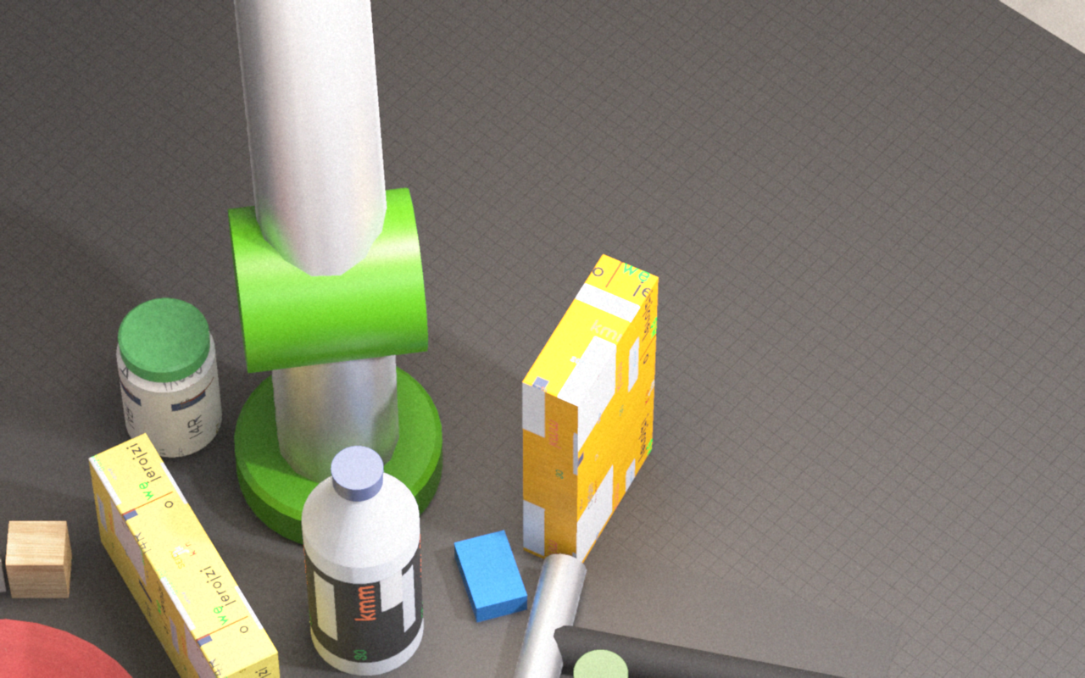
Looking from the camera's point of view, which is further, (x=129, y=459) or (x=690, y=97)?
(x=690, y=97)

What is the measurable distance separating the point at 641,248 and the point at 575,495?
0.267m

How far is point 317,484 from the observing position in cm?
272.1

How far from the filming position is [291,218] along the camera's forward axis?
2538 mm

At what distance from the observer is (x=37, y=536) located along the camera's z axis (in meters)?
2.696

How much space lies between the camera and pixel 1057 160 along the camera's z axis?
2909mm

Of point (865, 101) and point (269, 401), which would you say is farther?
point (865, 101)

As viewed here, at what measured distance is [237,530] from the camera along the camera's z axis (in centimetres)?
274.4

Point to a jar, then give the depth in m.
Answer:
(169, 376), 2.700 m

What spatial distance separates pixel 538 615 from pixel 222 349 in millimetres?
294

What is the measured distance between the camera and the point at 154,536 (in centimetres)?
263.0

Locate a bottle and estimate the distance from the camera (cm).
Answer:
(363, 566), 258.3 cm

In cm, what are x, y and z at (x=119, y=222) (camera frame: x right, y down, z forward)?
(-27.5, -7.6, 288.0)

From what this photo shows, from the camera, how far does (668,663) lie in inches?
104.77

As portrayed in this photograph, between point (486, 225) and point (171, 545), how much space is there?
368 mm

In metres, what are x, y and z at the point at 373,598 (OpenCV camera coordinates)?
(-0.100, 0.153, 2.613)

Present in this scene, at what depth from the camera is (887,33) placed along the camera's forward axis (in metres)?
2.970

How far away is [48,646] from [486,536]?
276mm

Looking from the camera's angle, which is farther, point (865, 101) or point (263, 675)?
point (865, 101)
